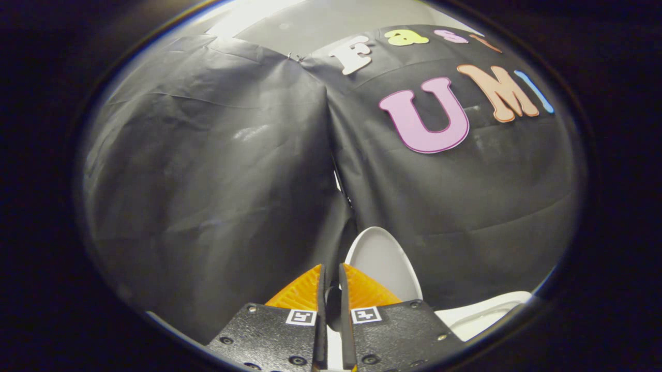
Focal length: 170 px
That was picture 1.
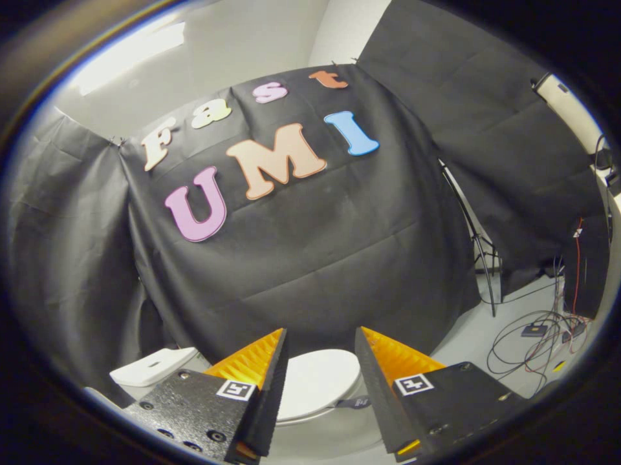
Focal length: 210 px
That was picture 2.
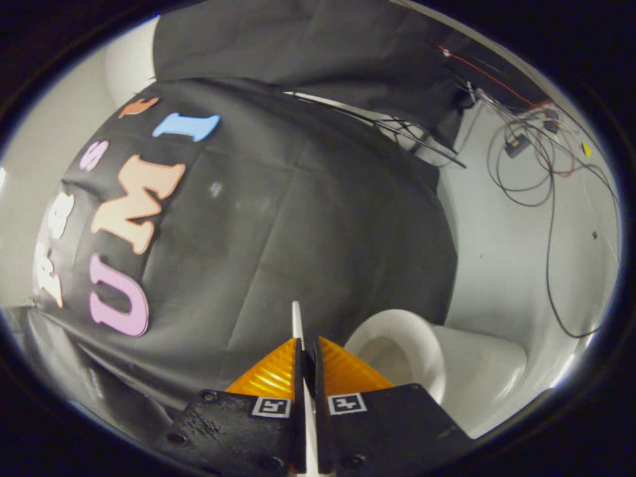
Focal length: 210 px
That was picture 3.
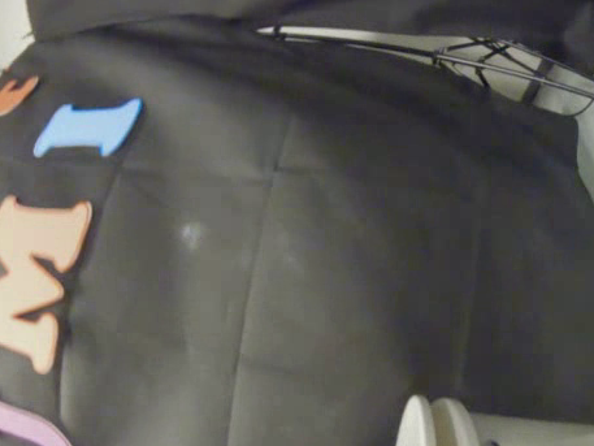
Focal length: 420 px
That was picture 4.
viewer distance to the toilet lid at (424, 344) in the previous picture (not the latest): 171 mm
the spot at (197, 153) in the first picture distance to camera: 303 mm
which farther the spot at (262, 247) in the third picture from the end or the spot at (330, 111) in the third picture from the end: the spot at (330, 111) in the third picture from the end
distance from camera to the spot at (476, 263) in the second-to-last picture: 499 mm
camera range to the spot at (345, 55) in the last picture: 854 mm
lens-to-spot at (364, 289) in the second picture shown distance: 675 mm
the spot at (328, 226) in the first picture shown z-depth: 426 mm
